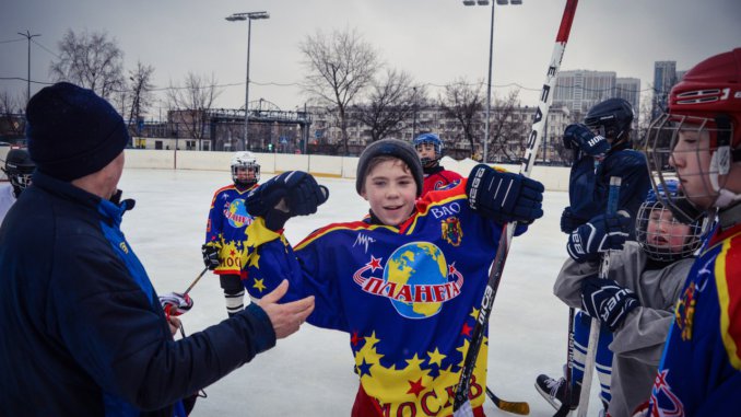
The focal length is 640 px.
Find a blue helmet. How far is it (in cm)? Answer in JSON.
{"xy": [665, 227], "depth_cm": 208.9}
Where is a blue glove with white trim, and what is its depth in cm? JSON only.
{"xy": [599, 236], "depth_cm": 213.3}
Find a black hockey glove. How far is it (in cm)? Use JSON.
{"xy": [285, 198], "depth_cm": 196.1}
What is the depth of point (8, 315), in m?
1.481
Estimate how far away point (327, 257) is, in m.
2.116
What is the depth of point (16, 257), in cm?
145.0
